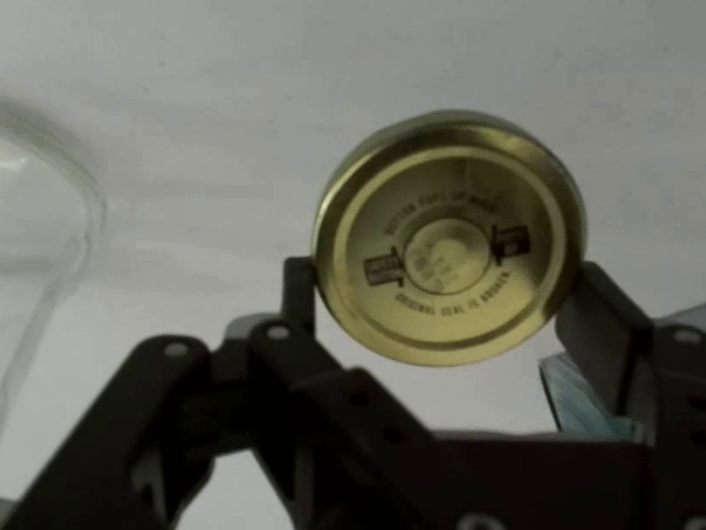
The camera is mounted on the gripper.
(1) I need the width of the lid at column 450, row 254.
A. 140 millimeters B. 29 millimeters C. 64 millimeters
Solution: C.
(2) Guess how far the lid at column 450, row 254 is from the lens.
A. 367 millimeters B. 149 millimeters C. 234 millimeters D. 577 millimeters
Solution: B.
